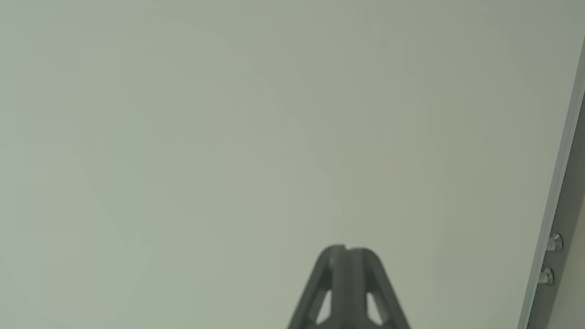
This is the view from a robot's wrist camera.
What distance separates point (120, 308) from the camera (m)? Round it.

0.93 meters

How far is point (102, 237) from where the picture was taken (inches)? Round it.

34 inches

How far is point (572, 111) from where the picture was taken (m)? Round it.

0.76 meters

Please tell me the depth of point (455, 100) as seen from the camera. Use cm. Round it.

76 centimeters

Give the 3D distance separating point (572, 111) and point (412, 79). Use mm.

272 millimeters

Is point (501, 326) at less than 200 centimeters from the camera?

Yes

